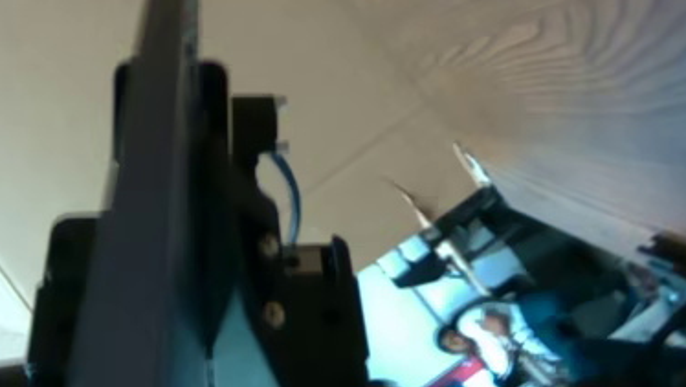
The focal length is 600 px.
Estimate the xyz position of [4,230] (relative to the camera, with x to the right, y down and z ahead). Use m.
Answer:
(-0.510, 0.056, 0.834)

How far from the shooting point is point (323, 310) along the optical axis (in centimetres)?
18.8

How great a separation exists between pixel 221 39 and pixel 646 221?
62.0 cm

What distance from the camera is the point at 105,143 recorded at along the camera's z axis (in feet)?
2.790

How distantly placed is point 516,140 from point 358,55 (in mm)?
383

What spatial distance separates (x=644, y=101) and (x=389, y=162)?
581 millimetres

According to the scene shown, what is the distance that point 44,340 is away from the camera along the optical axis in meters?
0.171

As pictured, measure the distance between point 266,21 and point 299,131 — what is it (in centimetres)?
16.9

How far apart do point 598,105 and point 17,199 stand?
2.574ft

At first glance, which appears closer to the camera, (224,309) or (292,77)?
(224,309)

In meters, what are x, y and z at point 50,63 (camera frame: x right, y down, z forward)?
(-0.432, -0.193, 0.826)

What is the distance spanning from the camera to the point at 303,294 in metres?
0.190

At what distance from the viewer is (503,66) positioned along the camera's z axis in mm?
473

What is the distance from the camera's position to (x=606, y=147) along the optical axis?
422 mm

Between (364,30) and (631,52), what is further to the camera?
(364,30)

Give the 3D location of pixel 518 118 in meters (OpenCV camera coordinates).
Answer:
(0.144, -0.063, 0.523)

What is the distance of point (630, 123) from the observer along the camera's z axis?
0.376 meters

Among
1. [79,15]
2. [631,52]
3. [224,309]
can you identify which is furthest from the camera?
[79,15]

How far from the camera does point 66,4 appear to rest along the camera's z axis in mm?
821

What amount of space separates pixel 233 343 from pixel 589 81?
1.048 ft

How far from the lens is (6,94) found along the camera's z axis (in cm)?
81.8

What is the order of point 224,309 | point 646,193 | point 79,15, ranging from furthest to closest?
point 79,15
point 646,193
point 224,309

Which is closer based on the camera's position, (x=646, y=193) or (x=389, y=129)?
(x=646, y=193)
